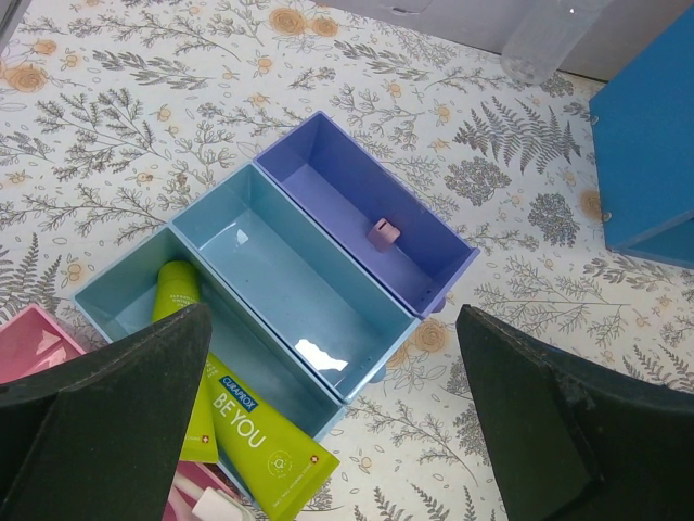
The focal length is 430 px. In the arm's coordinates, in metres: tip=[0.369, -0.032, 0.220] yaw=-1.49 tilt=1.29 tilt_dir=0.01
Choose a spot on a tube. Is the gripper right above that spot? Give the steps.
Tube: at (283, 466)
Spot straight below the gripper: (280, 384)
Gap right in the image ≈ -0.003 m
Gap up in the image ≈ -0.053 m
Image right, in the arm's axes = (cos(yaw), sin(yaw)) = (cos(-1.49), sin(-1.49)) = (0.081, -0.997)
Image up, in the arm's axes = (-sin(yaw), cos(yaw)) = (0.997, 0.081)
Move = gap right · image right + gap up · image up = -0.003 · (0.081, -0.997) + (-0.053) · (0.997, 0.081) = (-0.053, -0.001) m
Target = tip + move = (0.369, -0.032) + (-0.053, -0.001) = (0.316, -0.033) m
Length of the move = √((-0.053)² + (-0.001)²) = 0.053 m
Lined up (within 0.02 m)? 0.053 ≥ 0.02, so no
